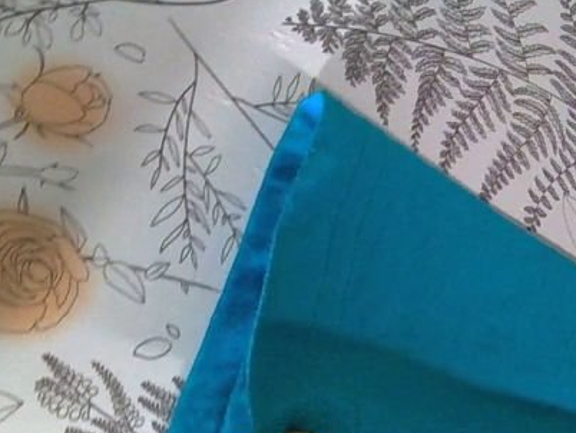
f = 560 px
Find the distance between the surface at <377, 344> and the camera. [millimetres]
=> Roughly 156 millimeters.
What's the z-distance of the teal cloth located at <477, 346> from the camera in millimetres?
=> Roughly 171 millimeters.
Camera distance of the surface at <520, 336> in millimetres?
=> Roughly 178 millimeters.
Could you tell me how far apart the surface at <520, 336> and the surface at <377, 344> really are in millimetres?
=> Roughly 54 millimeters.
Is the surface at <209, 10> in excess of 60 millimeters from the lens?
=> Yes.
